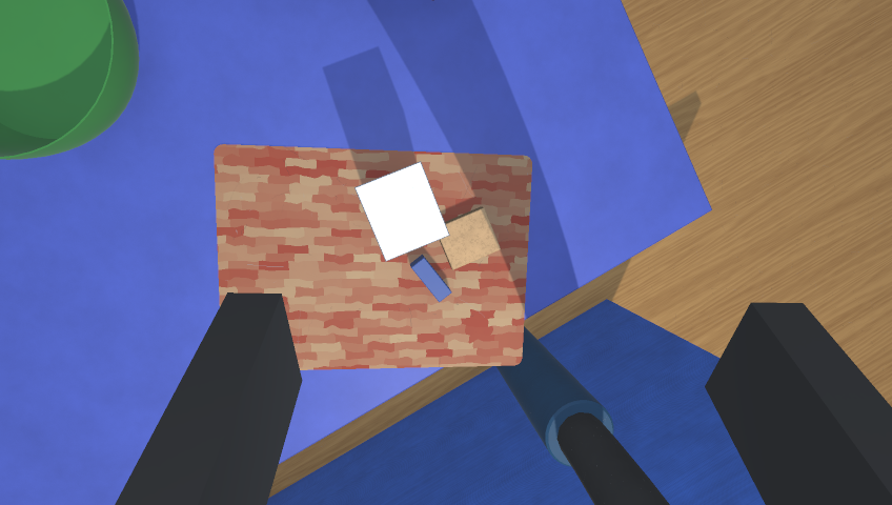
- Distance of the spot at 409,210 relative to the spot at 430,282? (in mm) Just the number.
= 164
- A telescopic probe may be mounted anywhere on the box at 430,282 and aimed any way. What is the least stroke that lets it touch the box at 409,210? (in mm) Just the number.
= 33
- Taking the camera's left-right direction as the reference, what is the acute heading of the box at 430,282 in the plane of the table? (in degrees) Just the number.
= 52
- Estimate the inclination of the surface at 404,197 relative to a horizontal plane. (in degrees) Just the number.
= 0
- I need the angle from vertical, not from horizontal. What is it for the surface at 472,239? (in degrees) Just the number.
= 90
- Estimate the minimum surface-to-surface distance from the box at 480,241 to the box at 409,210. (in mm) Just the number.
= 8
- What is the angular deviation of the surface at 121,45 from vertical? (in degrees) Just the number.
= 2
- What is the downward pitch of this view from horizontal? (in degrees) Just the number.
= 79
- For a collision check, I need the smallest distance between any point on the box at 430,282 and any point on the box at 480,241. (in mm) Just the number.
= 16
